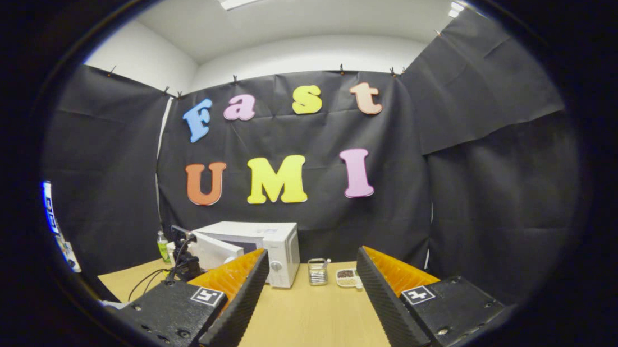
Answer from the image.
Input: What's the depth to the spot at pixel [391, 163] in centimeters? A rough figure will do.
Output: It's 85 centimeters away.
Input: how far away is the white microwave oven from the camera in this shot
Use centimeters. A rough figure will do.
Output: It's roughly 56 centimeters from the lens.
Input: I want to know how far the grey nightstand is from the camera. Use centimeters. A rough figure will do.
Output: I don't see the grey nightstand anywhere in the frame.
